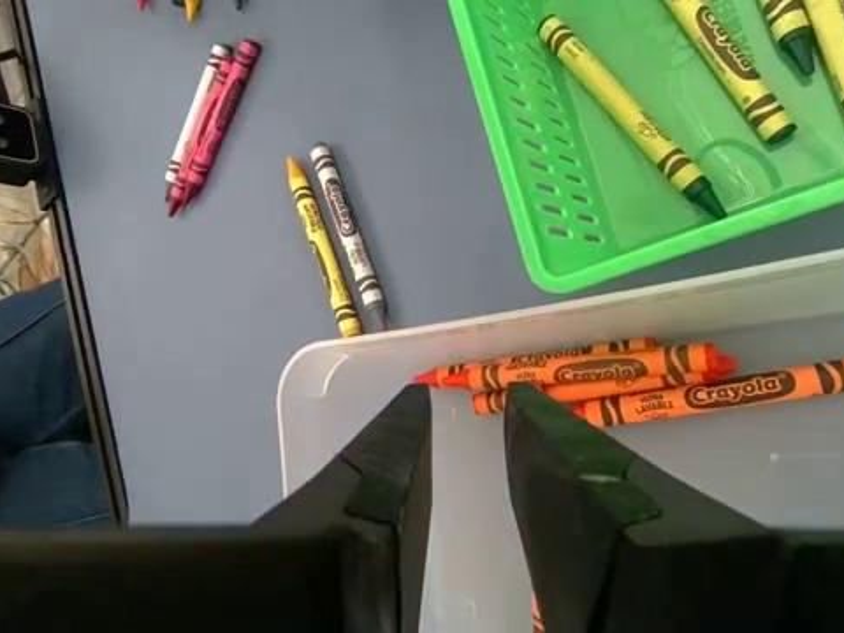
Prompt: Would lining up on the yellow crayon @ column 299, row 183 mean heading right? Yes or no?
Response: No.

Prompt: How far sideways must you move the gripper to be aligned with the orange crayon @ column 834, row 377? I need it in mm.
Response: Right by 103 millimeters.

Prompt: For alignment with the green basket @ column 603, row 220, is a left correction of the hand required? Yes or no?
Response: No.

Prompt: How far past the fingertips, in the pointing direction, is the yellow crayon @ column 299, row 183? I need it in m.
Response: About 0.170 meters.

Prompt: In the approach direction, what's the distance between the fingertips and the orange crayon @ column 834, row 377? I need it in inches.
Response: About 1.6 inches.

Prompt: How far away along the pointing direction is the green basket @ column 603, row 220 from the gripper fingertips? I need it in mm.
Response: About 89 millimeters.

